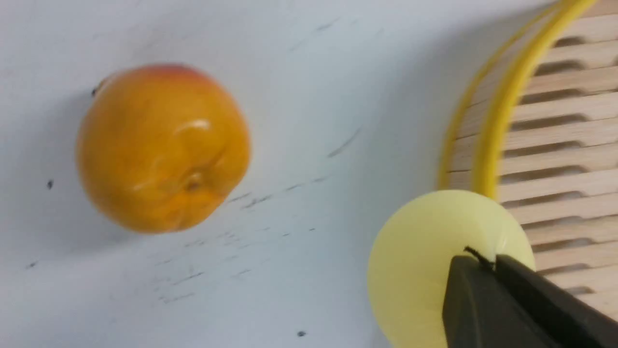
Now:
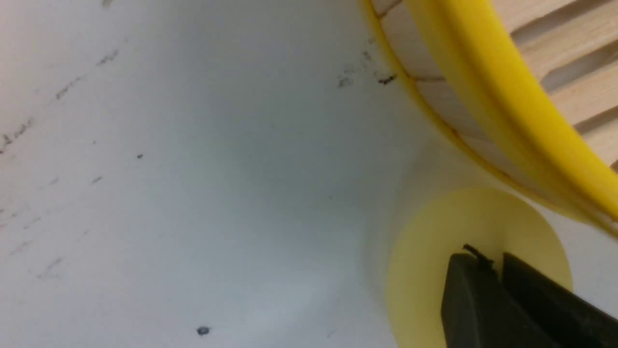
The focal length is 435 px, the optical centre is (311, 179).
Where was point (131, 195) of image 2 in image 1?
[286, 252]
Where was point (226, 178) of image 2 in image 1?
[337, 257]
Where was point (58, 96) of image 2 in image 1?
[271, 194]
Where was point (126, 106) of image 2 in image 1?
[301, 208]
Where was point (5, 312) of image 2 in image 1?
[189, 296]
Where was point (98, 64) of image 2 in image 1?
[296, 185]
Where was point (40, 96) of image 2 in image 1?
[262, 191]
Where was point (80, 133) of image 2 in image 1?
[274, 214]
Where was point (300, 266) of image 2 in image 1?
[359, 316]
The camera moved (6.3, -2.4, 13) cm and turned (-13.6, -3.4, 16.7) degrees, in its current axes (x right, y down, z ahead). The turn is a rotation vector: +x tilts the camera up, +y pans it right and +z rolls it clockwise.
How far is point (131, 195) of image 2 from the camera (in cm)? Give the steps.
In image 1: (286, 252)
Lens distortion: small
With the camera's turn undone = (286, 252) rotated by (13.6, 3.4, -16.7) degrees = (319, 150)
Parallax in x = 319 - 131 = 188 px
Pixels from centre = 319 - 311 = 8 px
Depth = (focal length × move right - pixels from centre × move ahead) / parallax = (435 × 6.3 - 8 × 13) / 188 = (2740.5 - 104) / 188 = 2636.5 / 188 = 14.0 cm
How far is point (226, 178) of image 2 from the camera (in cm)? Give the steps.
In image 1: (337, 257)
Lens distortion: small
With the camera's turn undone = (337, 257) rotated by (13.6, 3.4, -16.7) degrees = (369, 140)
Parallax in x = 369 - 226 = 143 px
Pixels from centre = 369 - 311 = 58 px
Depth = (focal length × move right - pixels from centre × move ahead) / parallax = (435 × 6.3 - 58 × 13) / 143 = (2740.5 - 754) / 143 = 1986.5 / 143 = 13.9 cm
